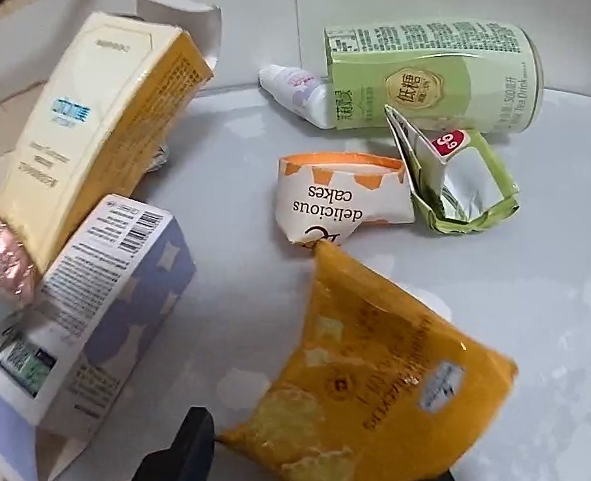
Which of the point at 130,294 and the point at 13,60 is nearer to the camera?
the point at 130,294

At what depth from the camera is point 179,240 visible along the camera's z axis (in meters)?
0.136

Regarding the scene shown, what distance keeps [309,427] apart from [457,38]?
0.167 m

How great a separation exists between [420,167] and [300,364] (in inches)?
4.01

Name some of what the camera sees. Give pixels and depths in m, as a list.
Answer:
- purple-and-white box (101, 333): 0.108 m
- tall cream-and-yellow box (101, 124): 0.116 m
- small white bottle (299, 92): 0.203 m
- crumpled green carton (459, 189): 0.161 m
- torn cake wrapper (342, 199): 0.145 m
- green tea bottle (439, 79): 0.153 m

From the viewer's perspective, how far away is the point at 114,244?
120 millimetres

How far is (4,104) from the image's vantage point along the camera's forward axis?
0.641ft

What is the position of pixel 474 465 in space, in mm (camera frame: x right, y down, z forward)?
(60, 70, 106)

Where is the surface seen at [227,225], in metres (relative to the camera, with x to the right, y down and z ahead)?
(-0.029, -0.007, 0.170)

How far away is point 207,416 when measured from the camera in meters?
0.102

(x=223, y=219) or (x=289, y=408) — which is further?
(x=223, y=219)

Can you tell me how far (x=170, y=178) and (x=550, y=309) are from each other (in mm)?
181

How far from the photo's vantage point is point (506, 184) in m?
0.150

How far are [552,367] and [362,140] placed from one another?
0.447 ft

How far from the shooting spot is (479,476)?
10.4 centimetres

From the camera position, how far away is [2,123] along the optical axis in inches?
8.05

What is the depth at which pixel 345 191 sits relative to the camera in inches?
5.71

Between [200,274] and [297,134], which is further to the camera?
[297,134]
